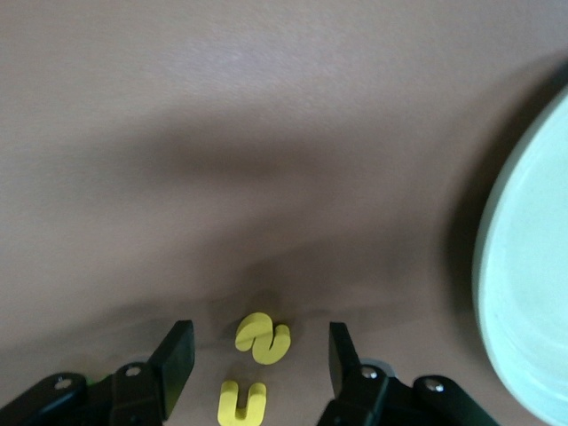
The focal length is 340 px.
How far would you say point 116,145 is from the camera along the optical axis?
141 mm

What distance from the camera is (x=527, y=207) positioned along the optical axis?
6.00 inches

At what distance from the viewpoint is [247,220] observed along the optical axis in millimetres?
153

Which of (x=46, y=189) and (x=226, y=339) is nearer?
(x=46, y=189)

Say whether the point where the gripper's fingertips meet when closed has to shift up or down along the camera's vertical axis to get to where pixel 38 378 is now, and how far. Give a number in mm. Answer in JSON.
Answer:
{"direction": "down", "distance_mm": 20}

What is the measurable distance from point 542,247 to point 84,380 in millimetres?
195

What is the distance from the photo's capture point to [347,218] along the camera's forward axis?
156mm

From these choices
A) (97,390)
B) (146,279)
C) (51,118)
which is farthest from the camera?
(146,279)

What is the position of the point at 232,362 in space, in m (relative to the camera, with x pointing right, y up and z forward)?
(-0.027, -0.074, 0.172)

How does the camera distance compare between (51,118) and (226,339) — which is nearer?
(51,118)

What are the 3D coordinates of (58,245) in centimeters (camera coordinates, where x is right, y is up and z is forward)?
(-10.0, -1.4, 15.0)

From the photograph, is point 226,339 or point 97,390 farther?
point 226,339

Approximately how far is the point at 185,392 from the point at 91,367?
47mm

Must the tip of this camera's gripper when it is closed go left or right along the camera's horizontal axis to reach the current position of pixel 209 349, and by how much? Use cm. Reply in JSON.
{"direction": "left", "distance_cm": 2.7}

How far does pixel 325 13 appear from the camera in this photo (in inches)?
5.25

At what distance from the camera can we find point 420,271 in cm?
16.4

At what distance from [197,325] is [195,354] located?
0.017 metres

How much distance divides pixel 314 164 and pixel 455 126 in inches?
2.49

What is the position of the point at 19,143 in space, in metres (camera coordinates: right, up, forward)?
(-0.108, 0.029, 0.138)

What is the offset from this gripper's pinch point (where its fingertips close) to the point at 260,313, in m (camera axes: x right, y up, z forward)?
(-0.002, 0.012, 0.001)

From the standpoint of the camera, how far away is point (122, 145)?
141 mm

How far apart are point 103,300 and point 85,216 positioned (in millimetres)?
41

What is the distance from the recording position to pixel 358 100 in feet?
0.468

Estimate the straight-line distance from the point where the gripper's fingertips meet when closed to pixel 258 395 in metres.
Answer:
0.031

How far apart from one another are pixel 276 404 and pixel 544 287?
0.147m

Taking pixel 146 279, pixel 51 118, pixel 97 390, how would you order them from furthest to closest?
1. pixel 146 279
2. pixel 51 118
3. pixel 97 390

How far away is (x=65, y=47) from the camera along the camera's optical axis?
0.130m
